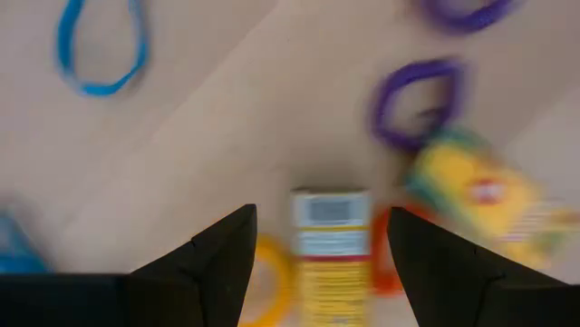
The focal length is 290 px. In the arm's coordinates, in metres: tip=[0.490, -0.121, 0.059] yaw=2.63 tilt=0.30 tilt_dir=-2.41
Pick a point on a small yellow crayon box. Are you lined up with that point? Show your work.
Small yellow crayon box: at (331, 250)
Going straight down, the gripper lands at: (306, 201)
Gap right in the picture ≈ 0.012 m
Gap up in the picture ≈ -0.025 m
Picture right, in the arm's axes = (cos(yaw), sin(yaw)) = (cos(2.63), sin(2.63)) = (-0.872, 0.490)
Picture up, in the arm's axes = (-sin(yaw), cos(yaw)) = (-0.490, -0.872)
Move = gap right × picture right + gap up × picture up = 0.012 × (-0.872, 0.490) + (-0.025) × (-0.490, -0.872) = (0.002, 0.028) m
Target = tip + move = (0.490, -0.121) + (0.002, 0.028) = (0.492, -0.093) m
Length of the move = √(0.002² + 0.028²) = 0.028 m
Lined up (within 0.02 m)? 0.028 ≥ 0.02, so no
